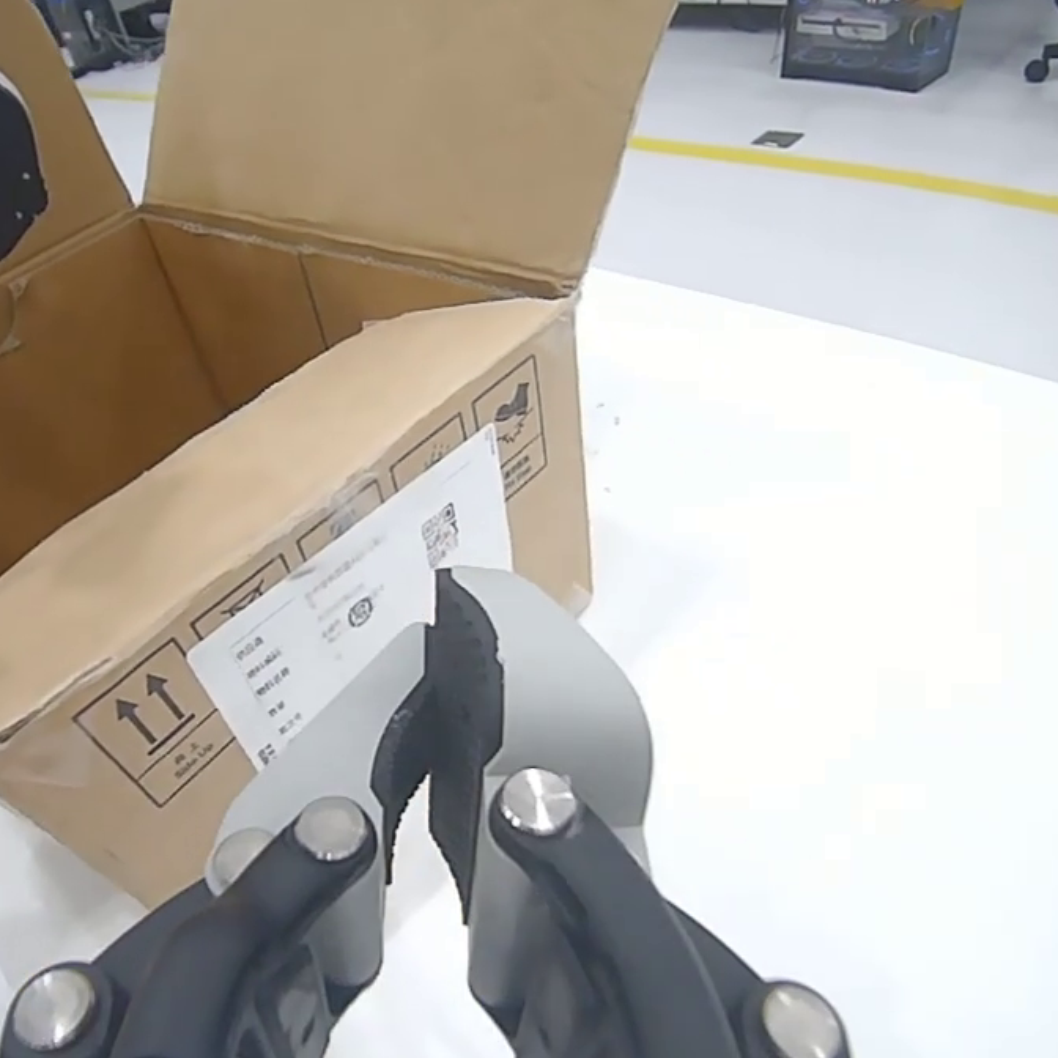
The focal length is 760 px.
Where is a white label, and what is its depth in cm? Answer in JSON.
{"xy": [279, 660], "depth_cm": 23.0}
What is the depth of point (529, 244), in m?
0.26
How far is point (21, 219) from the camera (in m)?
0.24
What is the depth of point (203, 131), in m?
0.38
